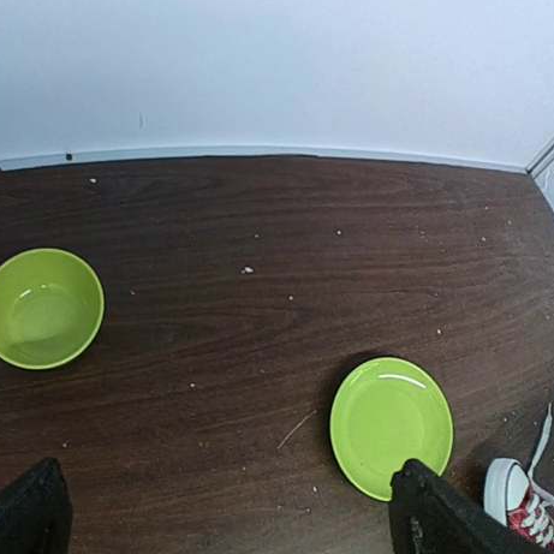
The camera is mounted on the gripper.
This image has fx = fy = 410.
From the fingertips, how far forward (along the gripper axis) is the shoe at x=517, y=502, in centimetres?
12.6 centimetres
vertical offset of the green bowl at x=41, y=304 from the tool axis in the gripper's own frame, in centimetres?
Down by 8.4 centimetres
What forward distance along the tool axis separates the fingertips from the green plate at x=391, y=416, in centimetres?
22.8 centimetres
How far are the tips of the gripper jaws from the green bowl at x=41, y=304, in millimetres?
322 millimetres
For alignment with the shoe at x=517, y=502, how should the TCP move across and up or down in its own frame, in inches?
Right by 12.3 inches and down by 10.4 inches
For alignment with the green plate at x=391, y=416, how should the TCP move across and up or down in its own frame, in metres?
Right by 0.168 metres and down by 0.202 metres
